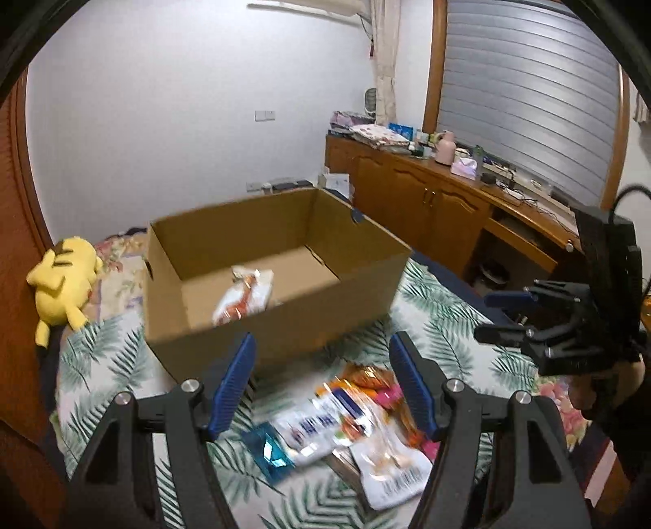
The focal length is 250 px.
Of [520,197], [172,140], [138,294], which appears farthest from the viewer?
[172,140]

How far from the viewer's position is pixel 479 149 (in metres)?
1.255

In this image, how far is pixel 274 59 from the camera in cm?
140.1

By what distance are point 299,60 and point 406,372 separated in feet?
7.414

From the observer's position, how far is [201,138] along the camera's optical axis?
1517 millimetres

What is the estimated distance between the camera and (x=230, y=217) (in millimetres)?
387

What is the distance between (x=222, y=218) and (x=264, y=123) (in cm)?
176.2

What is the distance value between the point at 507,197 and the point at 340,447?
1.520m

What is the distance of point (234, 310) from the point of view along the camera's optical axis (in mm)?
339

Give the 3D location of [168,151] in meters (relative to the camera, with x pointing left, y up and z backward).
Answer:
(1.130, 0.867, -1.419)

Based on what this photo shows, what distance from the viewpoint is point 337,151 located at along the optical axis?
2.034 meters

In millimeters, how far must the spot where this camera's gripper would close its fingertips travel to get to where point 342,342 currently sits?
215

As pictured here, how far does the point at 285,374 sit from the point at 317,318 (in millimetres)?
90

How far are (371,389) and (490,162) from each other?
175.0 centimetres

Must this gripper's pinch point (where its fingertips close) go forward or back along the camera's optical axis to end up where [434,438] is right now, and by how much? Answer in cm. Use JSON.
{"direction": "back", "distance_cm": 7.1}

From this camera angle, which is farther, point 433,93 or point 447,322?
point 433,93

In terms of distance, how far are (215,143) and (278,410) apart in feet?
6.309

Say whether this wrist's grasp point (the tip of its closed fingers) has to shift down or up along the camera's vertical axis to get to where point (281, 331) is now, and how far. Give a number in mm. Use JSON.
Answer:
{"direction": "down", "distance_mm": 27}

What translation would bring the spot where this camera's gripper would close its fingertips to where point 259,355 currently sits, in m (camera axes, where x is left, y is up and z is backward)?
(0.068, -0.056, -0.121)

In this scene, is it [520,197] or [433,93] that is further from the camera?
[433,93]

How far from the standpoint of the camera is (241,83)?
55.56 inches

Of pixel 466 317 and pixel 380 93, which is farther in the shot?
pixel 380 93

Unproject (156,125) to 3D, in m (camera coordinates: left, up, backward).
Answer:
(1.177, 1.021, -1.247)

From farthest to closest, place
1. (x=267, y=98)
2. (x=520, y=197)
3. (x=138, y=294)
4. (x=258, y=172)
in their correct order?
(x=258, y=172)
(x=267, y=98)
(x=520, y=197)
(x=138, y=294)

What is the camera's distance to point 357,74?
1814mm

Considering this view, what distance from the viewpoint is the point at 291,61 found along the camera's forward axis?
147.8cm

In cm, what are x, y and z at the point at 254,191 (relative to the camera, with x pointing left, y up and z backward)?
(59.6, 69.1, -204.9)
